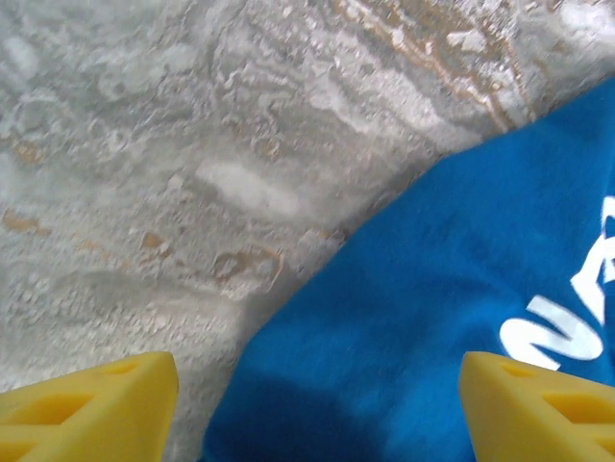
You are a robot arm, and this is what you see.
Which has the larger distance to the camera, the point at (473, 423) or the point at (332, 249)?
The point at (332, 249)

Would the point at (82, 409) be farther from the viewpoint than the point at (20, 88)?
No

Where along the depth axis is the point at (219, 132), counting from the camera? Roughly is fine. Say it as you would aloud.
Twelve centimetres

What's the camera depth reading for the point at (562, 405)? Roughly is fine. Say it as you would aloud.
Seven centimetres

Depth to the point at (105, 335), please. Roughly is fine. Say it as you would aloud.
Eleven centimetres

